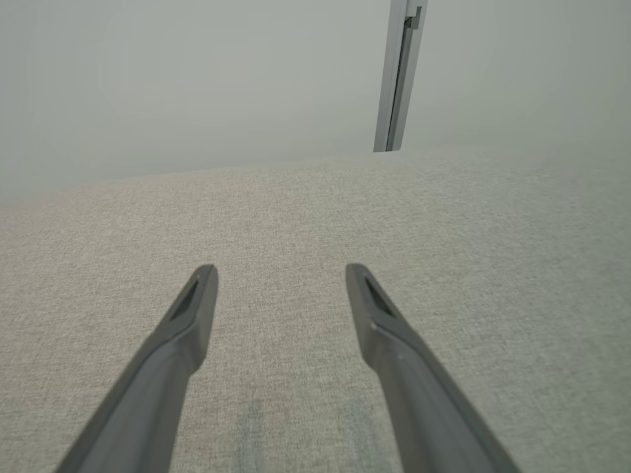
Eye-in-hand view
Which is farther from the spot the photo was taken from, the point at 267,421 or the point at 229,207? The point at 229,207
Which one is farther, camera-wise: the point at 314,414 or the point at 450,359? The point at 450,359
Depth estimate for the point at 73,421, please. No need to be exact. 137 millimeters
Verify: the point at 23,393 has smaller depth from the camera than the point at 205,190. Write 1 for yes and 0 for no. 1
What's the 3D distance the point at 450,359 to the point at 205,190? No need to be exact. 270 millimeters
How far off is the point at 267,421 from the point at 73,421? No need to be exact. 93 millimeters
